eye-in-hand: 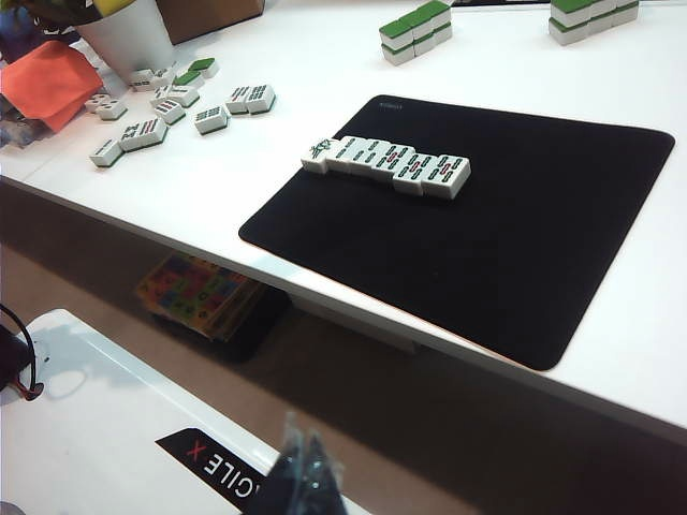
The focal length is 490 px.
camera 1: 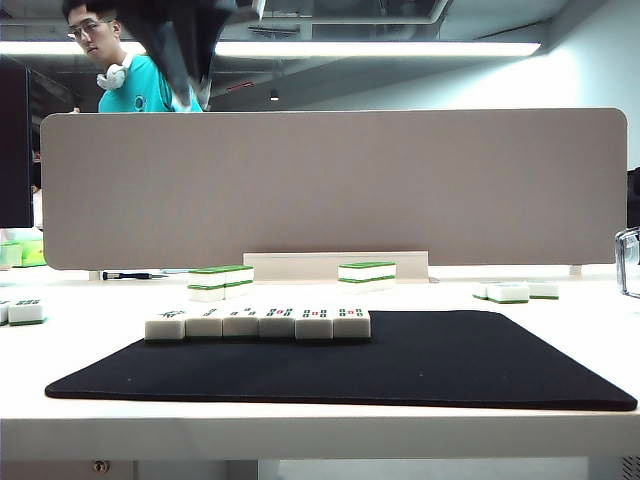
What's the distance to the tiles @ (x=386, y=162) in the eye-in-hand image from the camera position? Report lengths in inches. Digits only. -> 20.8
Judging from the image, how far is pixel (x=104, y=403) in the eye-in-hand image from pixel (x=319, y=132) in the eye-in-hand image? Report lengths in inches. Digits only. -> 16.1
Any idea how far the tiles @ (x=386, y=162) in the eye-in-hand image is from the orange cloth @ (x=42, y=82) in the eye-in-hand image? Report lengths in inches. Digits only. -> 28.3
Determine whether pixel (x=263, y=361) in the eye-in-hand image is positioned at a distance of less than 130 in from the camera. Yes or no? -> Yes.
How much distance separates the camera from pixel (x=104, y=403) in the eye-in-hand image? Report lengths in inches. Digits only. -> 18.6
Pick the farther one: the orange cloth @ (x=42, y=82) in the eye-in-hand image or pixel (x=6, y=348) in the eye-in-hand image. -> orange cloth @ (x=42, y=82) in the eye-in-hand image
